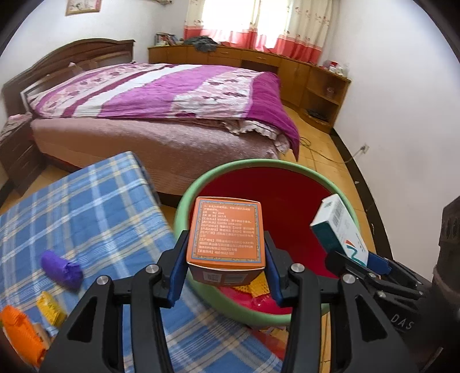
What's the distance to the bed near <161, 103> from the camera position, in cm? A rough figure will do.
It's 62 centimeters away.
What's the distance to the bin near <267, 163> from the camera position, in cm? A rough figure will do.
It's 28 centimeters away.
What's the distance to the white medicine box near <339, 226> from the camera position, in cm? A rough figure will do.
It's 13 centimeters away.
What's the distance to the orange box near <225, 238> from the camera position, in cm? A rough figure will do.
It's 10 centimeters away.
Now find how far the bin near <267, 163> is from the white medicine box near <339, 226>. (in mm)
Around 175 millimeters.
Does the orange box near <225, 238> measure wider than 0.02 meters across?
yes
